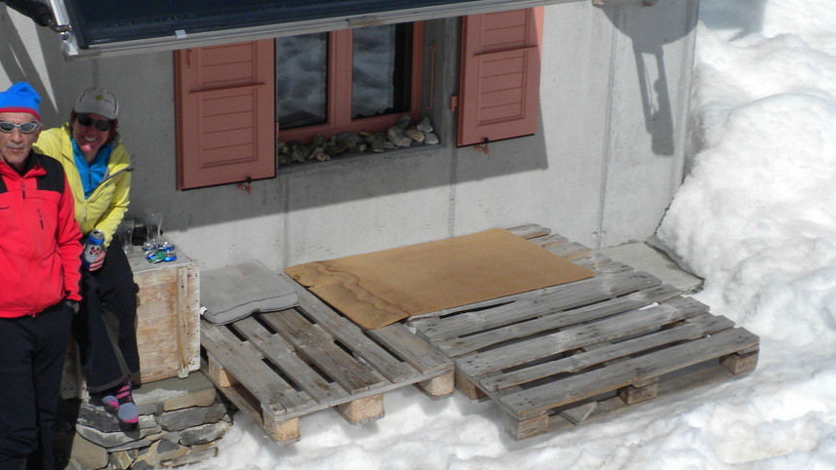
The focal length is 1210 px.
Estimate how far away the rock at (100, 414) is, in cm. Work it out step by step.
Edge pixels: (78, 413), (122, 428)
Real span: about 25.6 cm
Span in the image = sqrt((122 - 78)^2 + (428 - 413)^2) = 46 px
Distance = focal length * real span / span in the image = 1210 * 25.6 / 46 = 673.4 cm
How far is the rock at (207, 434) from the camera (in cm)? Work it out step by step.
Edge pixels: (177, 439), (230, 427)
Real span: about 30.5 cm
Span in the image = sqrt((230 - 177)^2 + (439 - 427)^2) = 54 px
Distance = focal length * real span / span in the image = 1210 * 30.5 / 54 = 683.4 cm
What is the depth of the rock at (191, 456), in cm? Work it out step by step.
Edge pixels: (162, 462), (217, 450)
Real span: about 32.4 cm
Span in the image = sqrt((217 - 162)^2 + (462 - 450)^2) = 56 px
Distance = focal length * real span / span in the image = 1210 * 32.4 / 56 = 700.1 cm
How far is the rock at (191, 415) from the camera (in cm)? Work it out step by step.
Edge pixels: (158, 424), (227, 411)
Real span: about 39.3 cm
Span in the image = sqrt((227 - 158)^2 + (424 - 411)^2) = 70 px
Distance = focal length * real span / span in the image = 1210 * 39.3 / 70 = 679.3 cm
